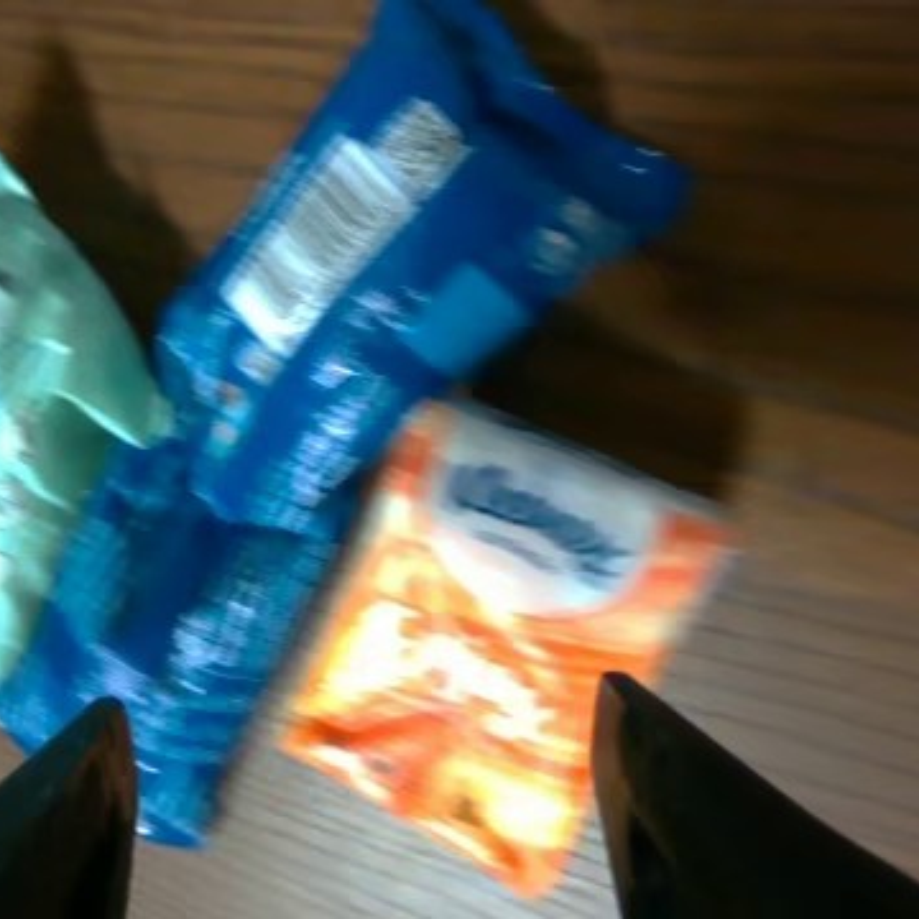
| fingertip-to-orange packet at (x=534, y=565) lateral offset | right by 3.0 centimeters |
| the blue packet at (x=455, y=195) left/right from fingers | right by 1.7 centimeters |
| the blue packet at (x=455, y=195) vertical misalignment, end effector frame | up by 5.5 centimeters |
| the orange packet at (x=534, y=565) vertical displacement from TCP boresight, wrist camera | up by 0.3 centimeters |
| fingers to the orange packet at (x=534, y=565) forward along the gripper's axis | 3.8 centimeters |
| remaining gripper advance to the blue packet at (x=455, y=195) | 6.3 centimeters |
